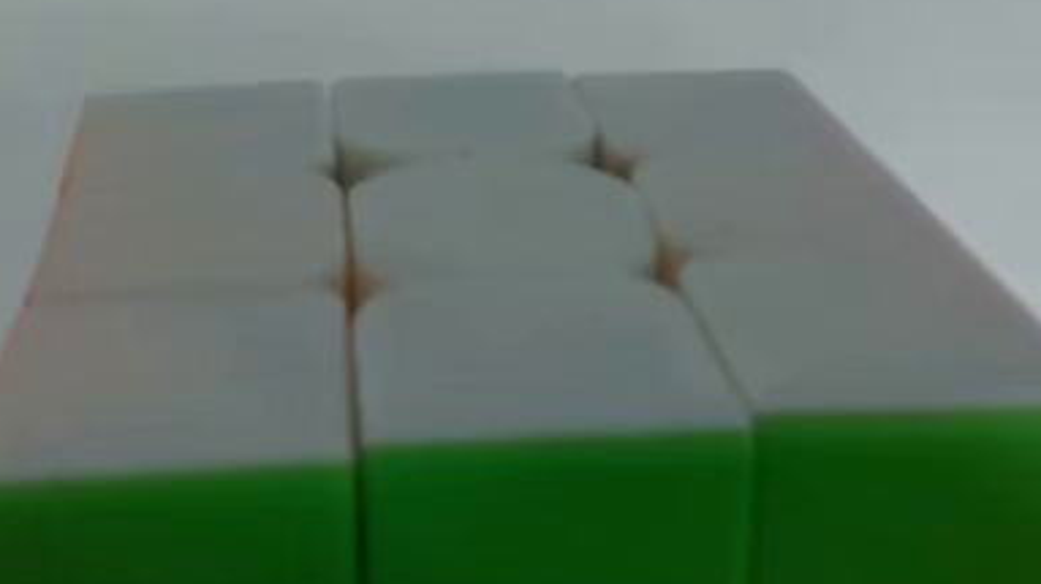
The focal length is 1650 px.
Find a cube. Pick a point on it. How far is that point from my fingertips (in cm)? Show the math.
Where the fingertips would meet: pixel (490, 521), depth ≈ 12.0 cm
Cube: pixel (555, 444), depth ≈ 7.5 cm
Forward = object depth - fingertip depth = 7.5 - 12.0 = -4.5 cm
Right of the fingertips ≈ 0.2 cm
Down from the fingertips ≈ -1.4 cm
Total distance = √(forward² + right² + down²) = √((-4.5)² + 0.2² + (-1.4)²) = 4.7 cm
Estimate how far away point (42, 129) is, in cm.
24.3
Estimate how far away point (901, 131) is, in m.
0.280
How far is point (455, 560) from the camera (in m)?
0.076
